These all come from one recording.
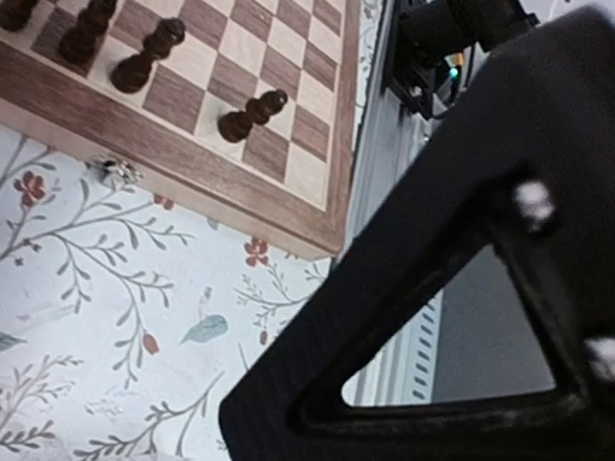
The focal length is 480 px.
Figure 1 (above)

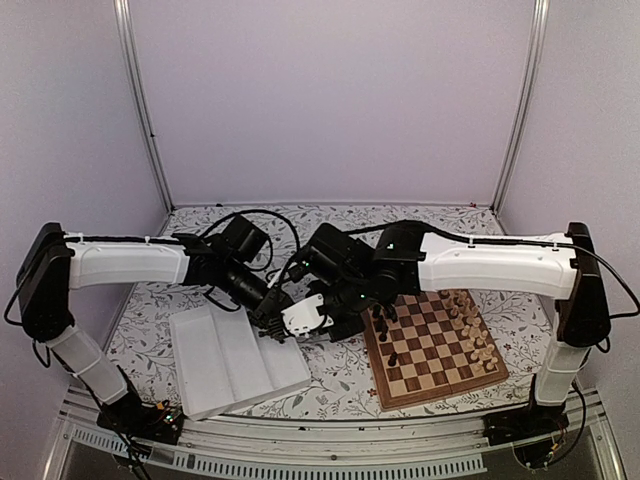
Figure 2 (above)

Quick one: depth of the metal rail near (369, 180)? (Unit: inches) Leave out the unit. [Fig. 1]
14.8
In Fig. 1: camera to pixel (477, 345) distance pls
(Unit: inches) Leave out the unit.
17.1
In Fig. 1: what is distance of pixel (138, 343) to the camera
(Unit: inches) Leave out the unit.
8.4
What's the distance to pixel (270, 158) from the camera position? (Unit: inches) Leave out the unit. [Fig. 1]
10.6
